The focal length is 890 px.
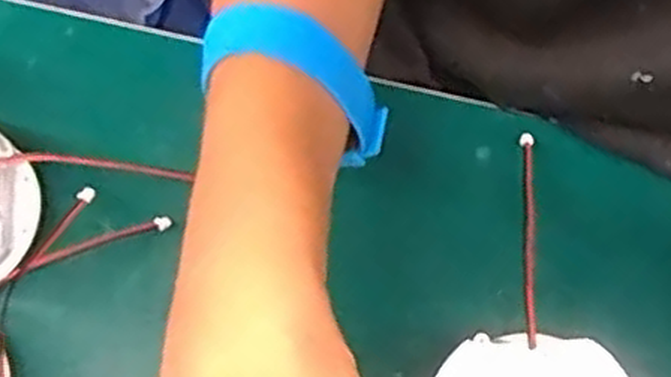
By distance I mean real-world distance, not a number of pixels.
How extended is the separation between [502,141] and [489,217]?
0.032 metres

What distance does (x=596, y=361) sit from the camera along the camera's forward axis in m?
0.279

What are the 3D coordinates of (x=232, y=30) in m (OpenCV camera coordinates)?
(-0.030, -0.047, 0.279)

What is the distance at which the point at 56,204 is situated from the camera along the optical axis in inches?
14.40

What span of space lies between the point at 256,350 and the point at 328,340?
19 mm

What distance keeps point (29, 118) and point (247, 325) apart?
197 mm

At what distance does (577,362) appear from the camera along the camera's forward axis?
0.919 ft

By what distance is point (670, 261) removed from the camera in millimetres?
334

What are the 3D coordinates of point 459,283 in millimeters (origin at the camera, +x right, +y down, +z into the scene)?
(49, 38, 347)

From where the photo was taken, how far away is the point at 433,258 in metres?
0.352

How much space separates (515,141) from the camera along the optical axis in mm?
358

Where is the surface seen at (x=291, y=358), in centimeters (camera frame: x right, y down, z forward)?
(-1.1, 4.5, 23.6)

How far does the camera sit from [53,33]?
405 mm

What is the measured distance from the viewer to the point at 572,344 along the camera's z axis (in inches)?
11.17

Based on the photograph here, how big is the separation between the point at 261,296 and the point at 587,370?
11.2 centimetres

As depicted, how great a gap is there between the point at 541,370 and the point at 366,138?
9.9 cm

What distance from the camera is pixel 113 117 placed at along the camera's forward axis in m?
0.384

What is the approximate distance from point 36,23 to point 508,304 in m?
0.238
